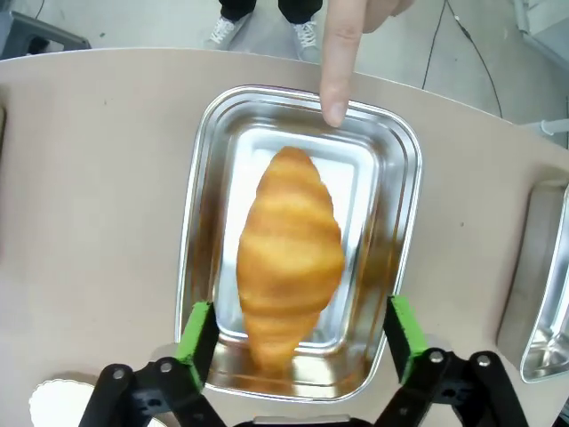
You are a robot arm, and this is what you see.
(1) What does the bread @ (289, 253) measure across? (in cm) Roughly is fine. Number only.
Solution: 6
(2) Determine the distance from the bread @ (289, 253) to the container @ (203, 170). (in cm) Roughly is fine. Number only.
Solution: 7
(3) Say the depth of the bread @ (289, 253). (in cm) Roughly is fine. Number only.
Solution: 17
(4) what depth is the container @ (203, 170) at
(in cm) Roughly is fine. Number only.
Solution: 17
